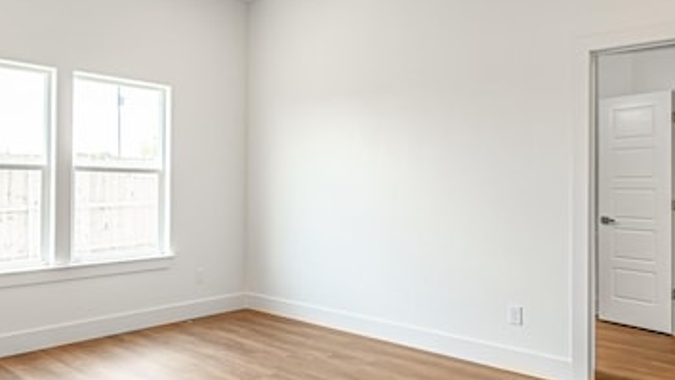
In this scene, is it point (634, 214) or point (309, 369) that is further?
point (634, 214)

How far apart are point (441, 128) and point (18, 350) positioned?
3.47 m

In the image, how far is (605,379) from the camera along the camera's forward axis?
12.9ft

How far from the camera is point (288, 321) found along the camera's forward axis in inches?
207

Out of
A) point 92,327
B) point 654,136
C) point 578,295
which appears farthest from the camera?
point 654,136

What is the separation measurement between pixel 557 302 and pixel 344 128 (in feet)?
7.09

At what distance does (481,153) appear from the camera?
4.20 meters

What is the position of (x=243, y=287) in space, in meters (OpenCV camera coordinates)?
(-0.96, 0.97, 5.80)

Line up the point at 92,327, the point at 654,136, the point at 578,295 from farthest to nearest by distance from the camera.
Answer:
1. the point at 654,136
2. the point at 92,327
3. the point at 578,295

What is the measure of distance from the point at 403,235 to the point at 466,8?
1.75 m

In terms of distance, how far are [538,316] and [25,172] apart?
12.3ft

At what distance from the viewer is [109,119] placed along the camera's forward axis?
15.6ft

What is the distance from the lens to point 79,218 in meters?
4.53

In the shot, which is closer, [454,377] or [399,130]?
[454,377]

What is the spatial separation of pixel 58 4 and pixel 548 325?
13.6 feet

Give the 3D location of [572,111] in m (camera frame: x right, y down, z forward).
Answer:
(1.46, -0.49, 3.80)

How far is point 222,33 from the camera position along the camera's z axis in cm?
553

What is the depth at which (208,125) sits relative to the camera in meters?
5.46

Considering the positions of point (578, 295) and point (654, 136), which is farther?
point (654, 136)

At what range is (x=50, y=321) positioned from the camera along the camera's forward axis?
13.9ft

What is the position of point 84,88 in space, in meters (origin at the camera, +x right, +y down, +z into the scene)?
(-2.05, -0.82, 4.54)

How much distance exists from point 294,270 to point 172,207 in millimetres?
1261

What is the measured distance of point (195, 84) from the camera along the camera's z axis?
531 centimetres
